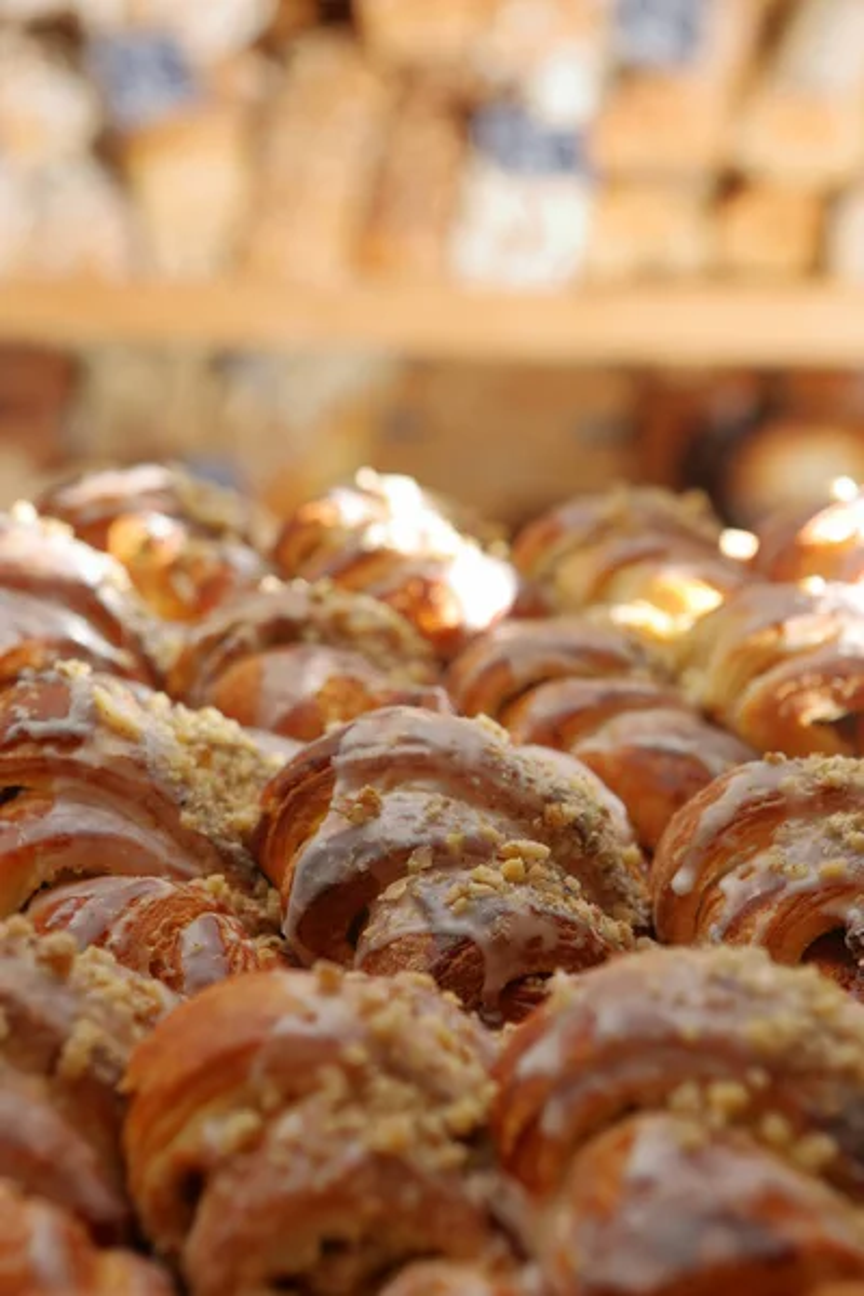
### Identify the one closer to the camera: the glazed croissant seen at (448,856) or the croissant seen at (312,1135). Reply in plain English.
Of the glazed croissant seen at (448,856) and the croissant seen at (312,1135), nearest the camera position is the croissant.

### I'm about to grab the glazed croissant seen at (448,856). How wide is it, in cm? A rough figure will do. Reply in plain English.
The glazed croissant seen at (448,856) measures 7 centimetres across.

### Do you know how wide the croissant seen at (312,1135) is, in cm? A rough figure will do. Reply in plain English.
The real width of the croissant seen at (312,1135) is roughly 8 centimetres.

